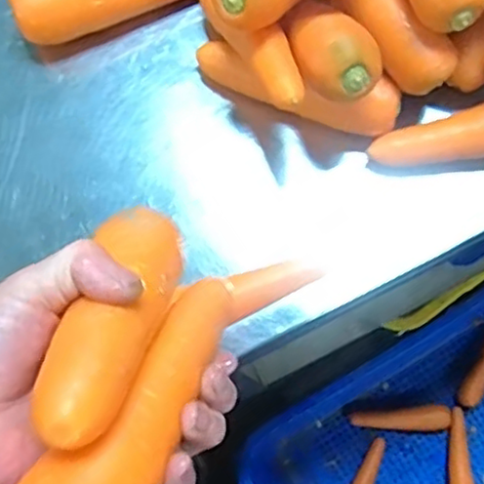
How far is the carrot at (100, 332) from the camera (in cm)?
28.7
